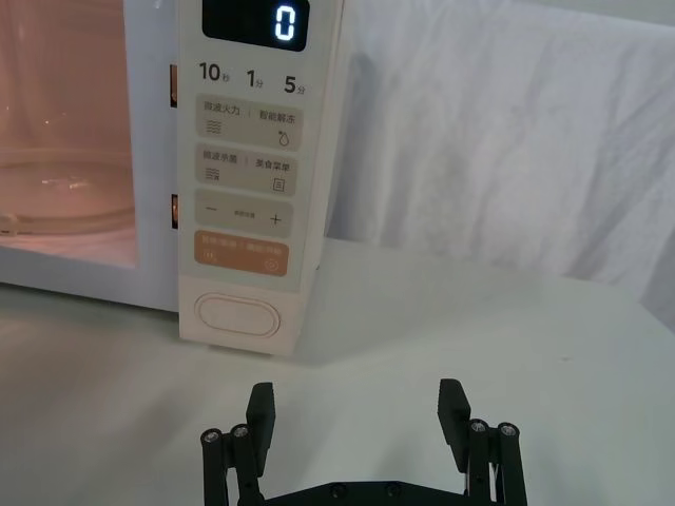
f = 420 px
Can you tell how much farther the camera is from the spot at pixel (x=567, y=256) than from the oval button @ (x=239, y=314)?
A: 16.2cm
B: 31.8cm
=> B
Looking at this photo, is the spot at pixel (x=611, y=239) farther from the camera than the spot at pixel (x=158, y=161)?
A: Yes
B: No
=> A
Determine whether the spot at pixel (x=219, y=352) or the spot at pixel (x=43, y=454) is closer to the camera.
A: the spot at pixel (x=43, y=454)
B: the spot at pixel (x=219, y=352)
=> A
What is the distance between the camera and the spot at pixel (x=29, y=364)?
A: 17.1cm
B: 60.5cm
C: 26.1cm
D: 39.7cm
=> C
